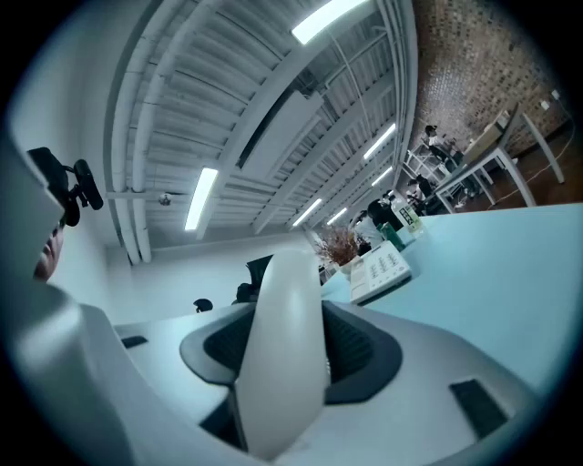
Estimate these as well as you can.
Measured from the camera, the farther of the point at (272, 224) and the point at (314, 153) is the point at (272, 224).
The camera is separated from the point at (291, 172) by 304cm.
Relative to the camera, the point at (166, 219) sits at a depth of 218cm.
Looking at the point at (393, 181) and the point at (344, 110), what sits nearer the lens is the point at (344, 110).
Measured point to point, the point at (291, 172) and the point at (344, 110) are 177cm apart.
distance from the point at (272, 224) to the point at (166, 219) is roughly 299cm
